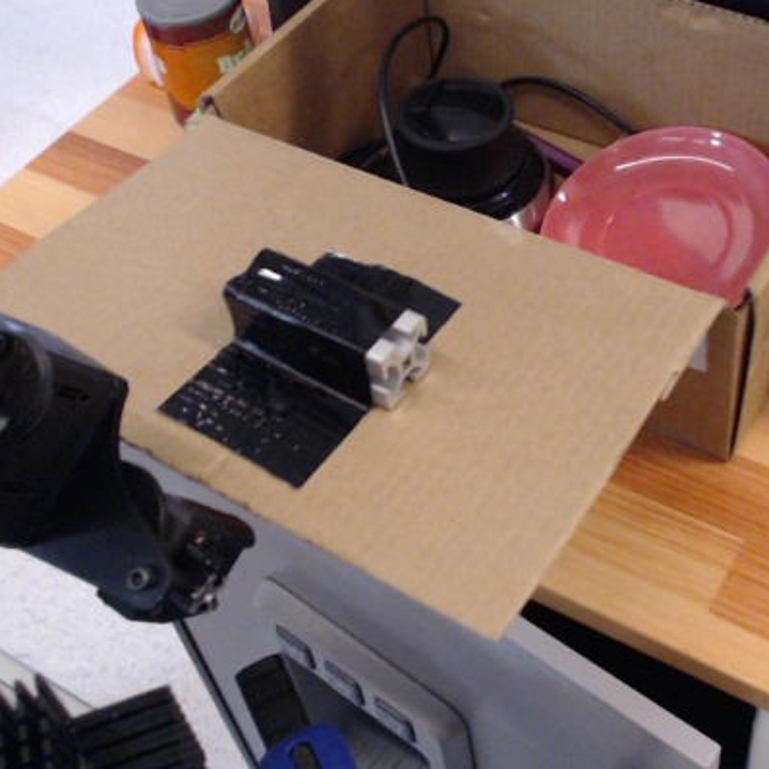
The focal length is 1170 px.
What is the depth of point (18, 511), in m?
0.273
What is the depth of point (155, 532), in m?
0.287
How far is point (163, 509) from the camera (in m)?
0.290
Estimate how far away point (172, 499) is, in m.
0.297
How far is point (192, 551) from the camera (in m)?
0.294
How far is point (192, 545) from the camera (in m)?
0.293
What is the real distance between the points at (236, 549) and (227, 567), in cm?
0.5
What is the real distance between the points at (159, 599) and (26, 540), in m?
0.035
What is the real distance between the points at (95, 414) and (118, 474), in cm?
1.5
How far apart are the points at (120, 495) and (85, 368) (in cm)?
3.1
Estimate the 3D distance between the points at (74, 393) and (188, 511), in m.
0.043
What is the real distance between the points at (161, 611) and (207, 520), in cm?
2.5
